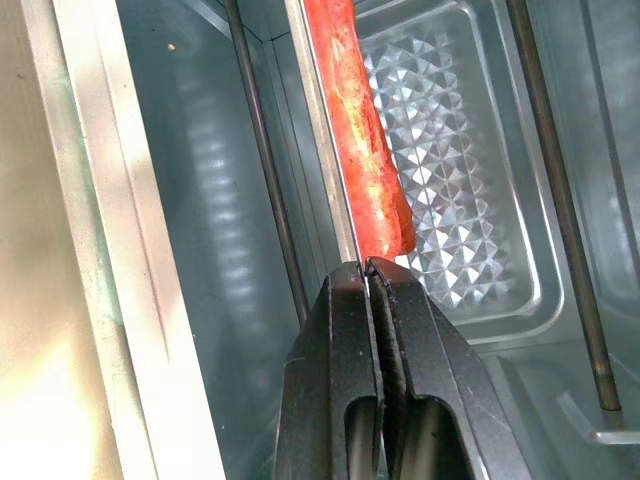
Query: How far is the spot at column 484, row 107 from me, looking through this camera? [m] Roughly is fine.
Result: 0.28
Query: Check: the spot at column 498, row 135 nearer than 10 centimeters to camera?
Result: nope
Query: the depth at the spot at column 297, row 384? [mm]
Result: 62
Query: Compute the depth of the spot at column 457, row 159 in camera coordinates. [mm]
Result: 288
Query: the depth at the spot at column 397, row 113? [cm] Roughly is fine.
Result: 30
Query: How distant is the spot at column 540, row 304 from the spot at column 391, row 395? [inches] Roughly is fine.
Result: 10
